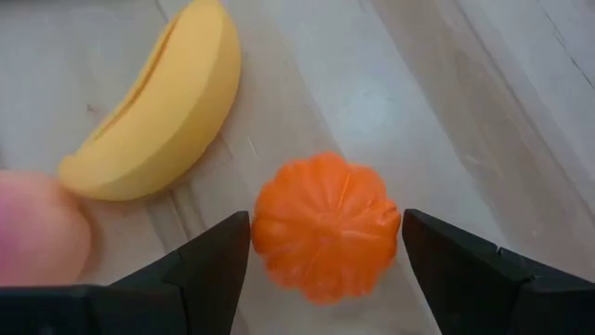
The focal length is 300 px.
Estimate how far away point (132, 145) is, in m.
0.104
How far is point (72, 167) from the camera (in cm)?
10.9
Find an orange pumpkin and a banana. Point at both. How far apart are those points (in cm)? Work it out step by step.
Orange pumpkin: pixel (327, 220), depth ≈ 9.4 cm
Banana: pixel (150, 140), depth ≈ 10.4 cm
Difference in the image plane ≈ 6.5 cm
Depth difference = 10.4 - 9.4 = 1.0 cm
Distance = √(difference in the image plane² + depth difference²) = √(6.5² + 1.0²) = 6.6 cm
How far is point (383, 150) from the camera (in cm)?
13.0
